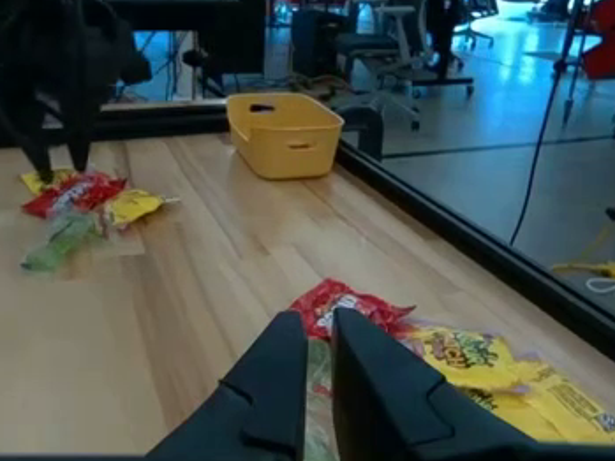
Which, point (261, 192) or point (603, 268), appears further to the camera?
point (603, 268)

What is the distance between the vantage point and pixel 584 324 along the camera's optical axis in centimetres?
39.6

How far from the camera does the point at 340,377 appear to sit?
3.55 inches

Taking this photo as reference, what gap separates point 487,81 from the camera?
5.32 meters

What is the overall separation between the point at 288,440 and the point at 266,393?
0.01 m

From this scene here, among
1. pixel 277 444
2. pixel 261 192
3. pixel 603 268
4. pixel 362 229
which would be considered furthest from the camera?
pixel 603 268

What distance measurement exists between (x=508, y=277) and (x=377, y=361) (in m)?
0.40

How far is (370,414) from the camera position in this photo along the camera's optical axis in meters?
0.07

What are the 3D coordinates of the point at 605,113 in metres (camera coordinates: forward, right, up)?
(4.574, 2.231, 0.885)

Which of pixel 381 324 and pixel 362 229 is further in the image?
pixel 362 229

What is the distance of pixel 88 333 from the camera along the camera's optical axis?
349 mm

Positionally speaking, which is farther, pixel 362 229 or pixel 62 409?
pixel 362 229

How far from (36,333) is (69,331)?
0.02 m

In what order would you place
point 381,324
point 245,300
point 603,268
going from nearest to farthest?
point 381,324 < point 245,300 < point 603,268

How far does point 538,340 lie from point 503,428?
352mm

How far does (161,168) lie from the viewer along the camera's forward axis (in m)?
0.62

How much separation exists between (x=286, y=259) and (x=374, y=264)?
0.07m

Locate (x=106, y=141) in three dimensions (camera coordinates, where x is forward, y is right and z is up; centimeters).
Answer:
(69.2, -25.1, 11.1)

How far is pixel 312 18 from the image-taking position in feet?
14.43

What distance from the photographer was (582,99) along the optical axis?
15.654 ft

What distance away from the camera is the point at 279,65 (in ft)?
15.65

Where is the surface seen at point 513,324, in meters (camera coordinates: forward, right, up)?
(0.402, 0.138, -0.064)

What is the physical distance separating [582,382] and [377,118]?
1.504 ft
